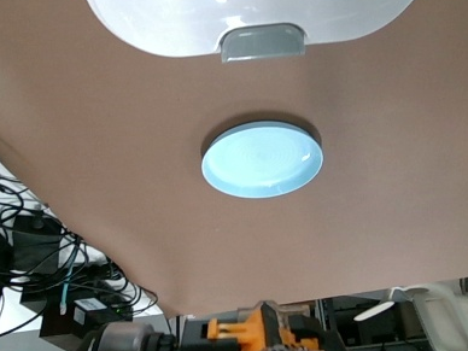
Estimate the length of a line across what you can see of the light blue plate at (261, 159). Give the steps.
Real span ≈ 18.4 cm
Edge pixels: (203, 159), (322, 159)
Apparent span = 322 − 203 = 119 px
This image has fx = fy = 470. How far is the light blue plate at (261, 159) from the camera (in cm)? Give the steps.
Distance from the camera = focal length × real span / apparent span = 470 × 18.4 / 119 = 72.7 cm
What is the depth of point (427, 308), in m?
1.66
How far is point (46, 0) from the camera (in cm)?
48.3
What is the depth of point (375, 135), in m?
0.71
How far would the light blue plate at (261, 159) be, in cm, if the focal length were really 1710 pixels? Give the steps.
Distance from the camera = focal length × real span / apparent span = 1710 × 18.4 / 119 = 264.4 cm
